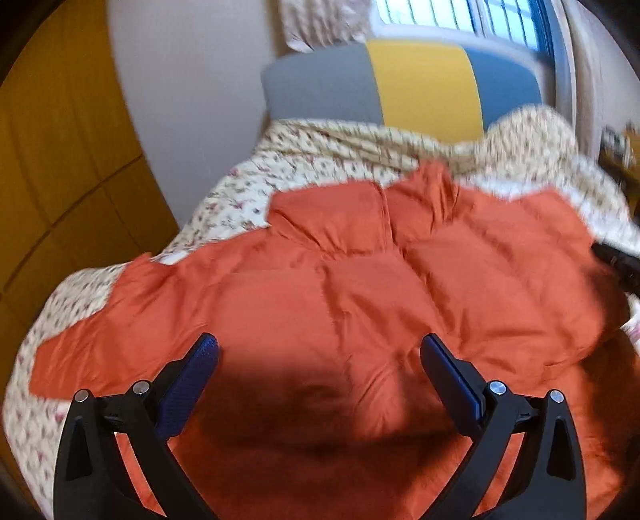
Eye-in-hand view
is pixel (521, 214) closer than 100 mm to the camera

Nope

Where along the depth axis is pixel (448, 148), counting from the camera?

610 mm

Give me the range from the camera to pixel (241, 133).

1061 mm

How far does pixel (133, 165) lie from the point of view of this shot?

1048 mm

